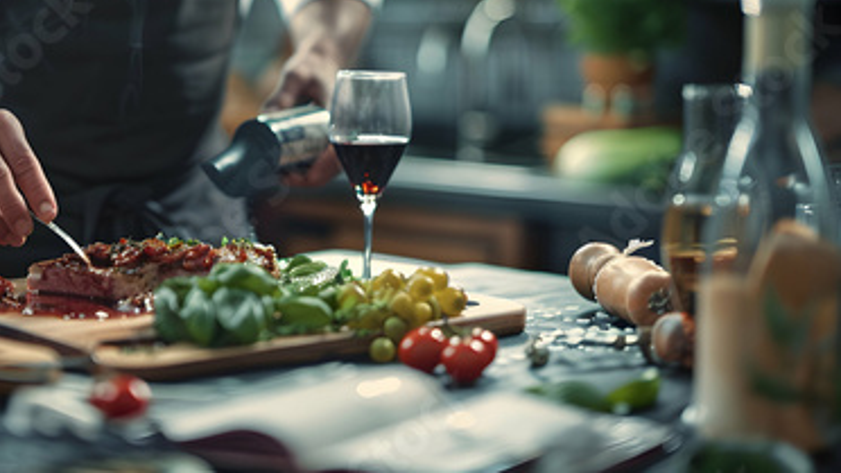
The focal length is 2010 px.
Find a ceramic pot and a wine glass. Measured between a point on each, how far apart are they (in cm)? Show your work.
Ceramic pot: pixel (618, 82), depth ≈ 300.3 cm
Wine glass: pixel (369, 136), depth ≈ 160.1 cm
Gap across the image ≈ 44.6 cm
Depth gap = 300.3 − 160.1 = 140.2 cm
Total distance = √(gap across the image² + depth gap²) = √(44.6² + 140.2²) = 147.1 cm
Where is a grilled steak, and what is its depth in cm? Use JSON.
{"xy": [134, 270], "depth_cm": 157.1}
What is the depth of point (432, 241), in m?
2.941
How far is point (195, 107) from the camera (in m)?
1.976
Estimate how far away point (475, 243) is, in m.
2.868
